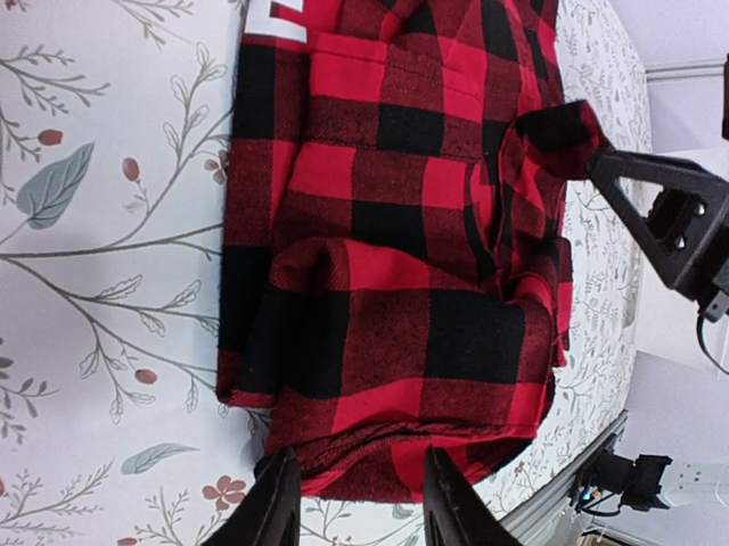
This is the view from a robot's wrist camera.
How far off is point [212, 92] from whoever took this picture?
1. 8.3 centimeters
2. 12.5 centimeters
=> 2
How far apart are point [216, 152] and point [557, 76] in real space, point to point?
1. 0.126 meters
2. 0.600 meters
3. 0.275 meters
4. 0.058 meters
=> 3
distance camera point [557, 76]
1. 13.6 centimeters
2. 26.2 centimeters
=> 2
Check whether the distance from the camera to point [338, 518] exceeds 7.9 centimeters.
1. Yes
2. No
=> 1
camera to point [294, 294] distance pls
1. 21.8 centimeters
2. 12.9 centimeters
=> 2
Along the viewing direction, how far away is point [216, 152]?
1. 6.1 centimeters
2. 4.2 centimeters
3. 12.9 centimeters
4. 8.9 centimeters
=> 3
